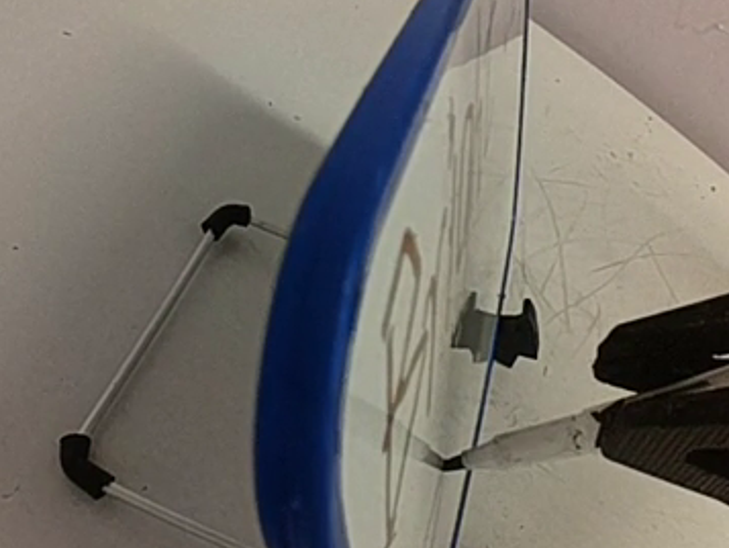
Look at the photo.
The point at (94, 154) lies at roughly 33.9 cm from the camera.
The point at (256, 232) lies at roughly 34.8 cm from the camera.
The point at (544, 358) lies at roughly 37.0 cm from the camera.
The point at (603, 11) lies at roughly 68.3 cm from the camera.
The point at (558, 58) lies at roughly 66.4 cm from the camera.
